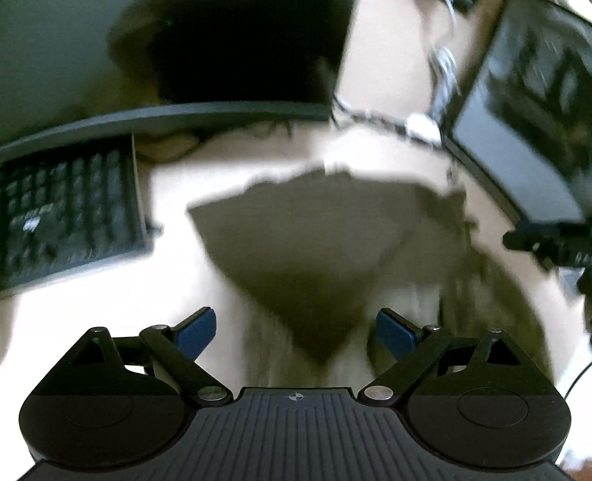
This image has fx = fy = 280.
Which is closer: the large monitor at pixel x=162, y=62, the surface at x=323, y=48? large monitor at pixel x=162, y=62
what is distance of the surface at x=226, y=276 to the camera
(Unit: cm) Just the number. 21.8
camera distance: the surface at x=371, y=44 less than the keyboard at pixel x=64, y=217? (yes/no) No.
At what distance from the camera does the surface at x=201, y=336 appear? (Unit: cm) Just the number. 11.5
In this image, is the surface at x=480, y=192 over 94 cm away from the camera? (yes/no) No.
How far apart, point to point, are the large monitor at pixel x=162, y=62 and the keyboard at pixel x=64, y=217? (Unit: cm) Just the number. 14.7
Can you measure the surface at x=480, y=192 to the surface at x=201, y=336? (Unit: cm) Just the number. 51.2
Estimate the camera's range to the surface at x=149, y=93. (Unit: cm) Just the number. 17.3
